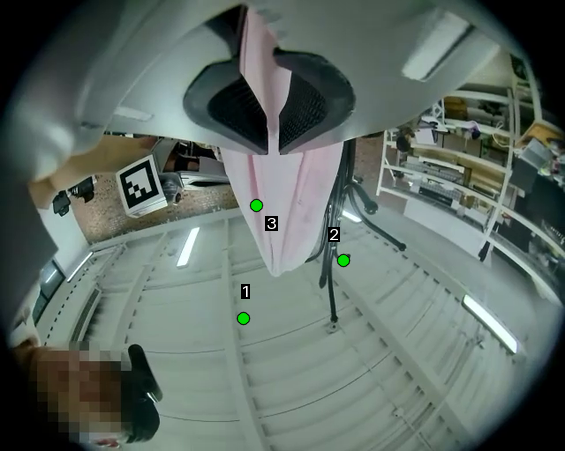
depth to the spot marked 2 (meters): 2.05
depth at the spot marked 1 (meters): 1.35
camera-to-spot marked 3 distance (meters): 0.17
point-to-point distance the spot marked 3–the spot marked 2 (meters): 2.27
